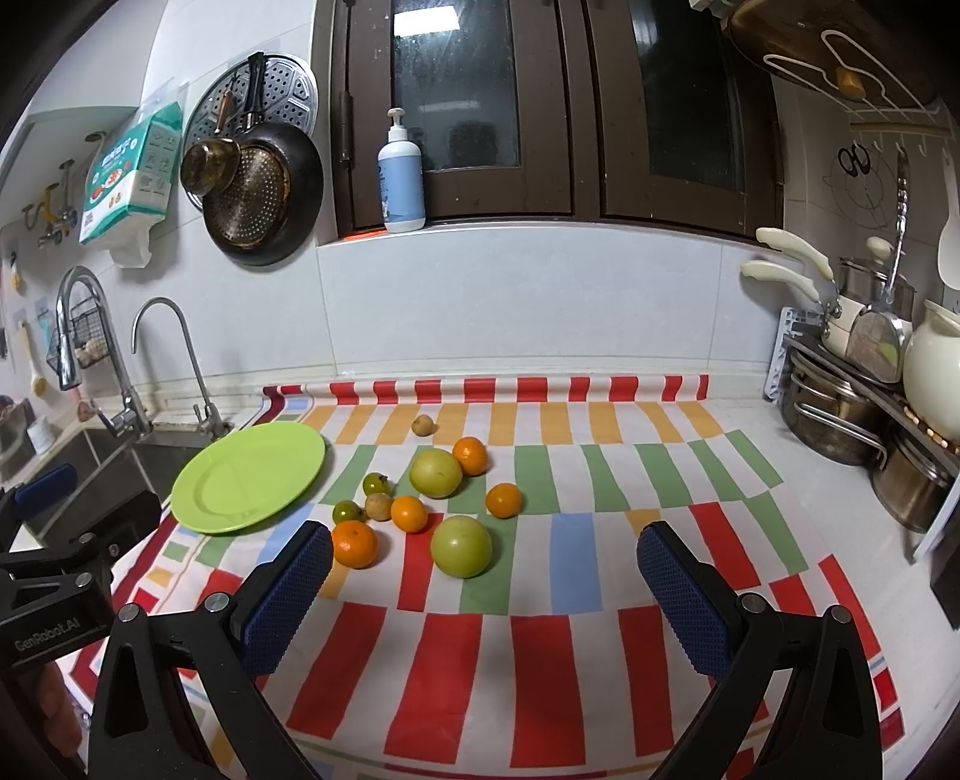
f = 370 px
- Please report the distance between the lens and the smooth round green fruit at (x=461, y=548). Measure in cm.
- It's roughly 26.1 cm from the lens.
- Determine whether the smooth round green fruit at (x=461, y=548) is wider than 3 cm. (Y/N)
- Y
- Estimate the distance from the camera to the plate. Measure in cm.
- Estimated at 38.8 cm.
